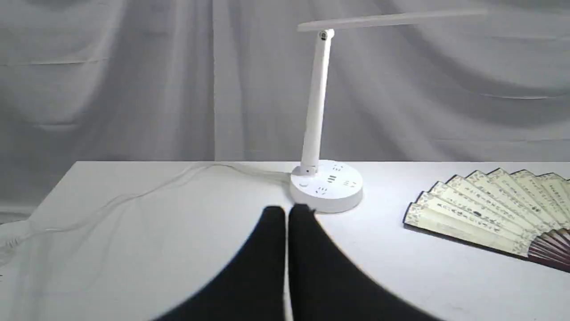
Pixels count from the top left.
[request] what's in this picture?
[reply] a white desk lamp with a round base and a folding fan with dark ribs sit on a white table, with grey curtains behind and a dark gripper at the bottom edge.
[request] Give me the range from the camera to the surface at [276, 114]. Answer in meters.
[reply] approx. 1.61 meters
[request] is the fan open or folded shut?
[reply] the fan is spread open.
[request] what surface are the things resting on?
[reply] a white tabletop
